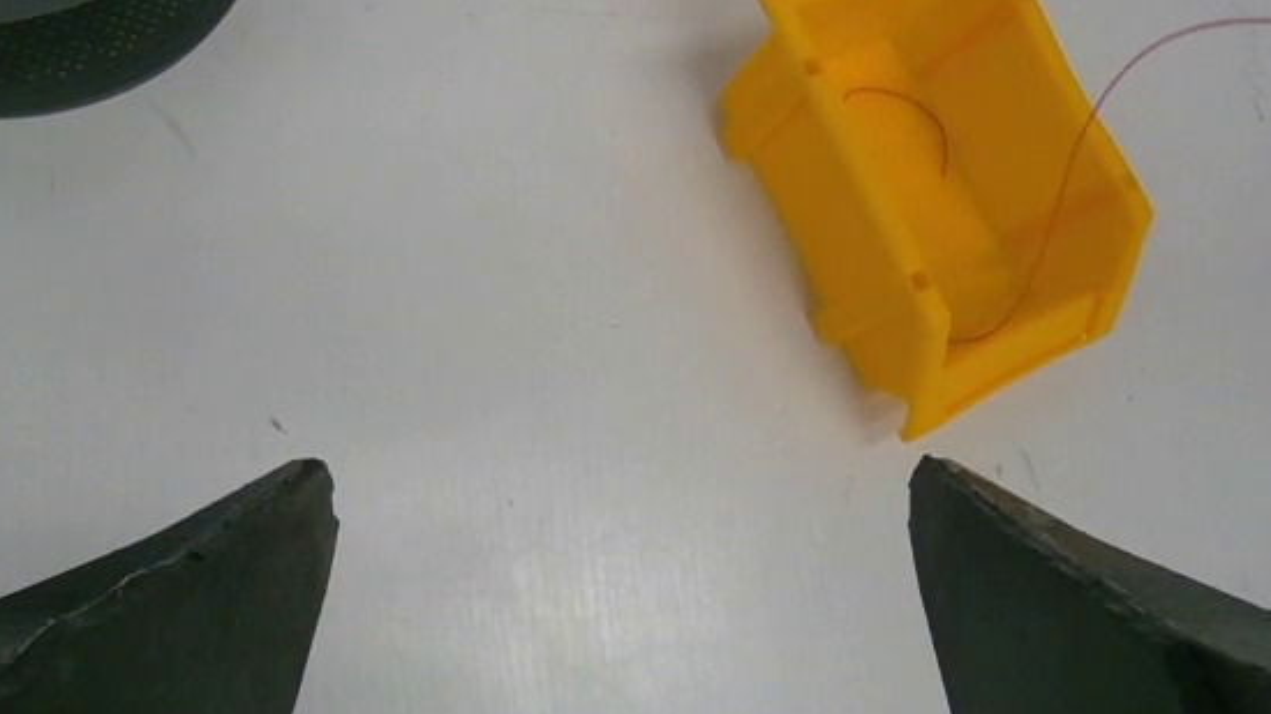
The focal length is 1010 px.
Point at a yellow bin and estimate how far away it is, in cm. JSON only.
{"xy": [907, 105], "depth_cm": 47.3}
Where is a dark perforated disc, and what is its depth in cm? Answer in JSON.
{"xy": [70, 58], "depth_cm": 36.6}
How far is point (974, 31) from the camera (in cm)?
43.2
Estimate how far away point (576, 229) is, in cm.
41.3
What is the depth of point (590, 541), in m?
0.386
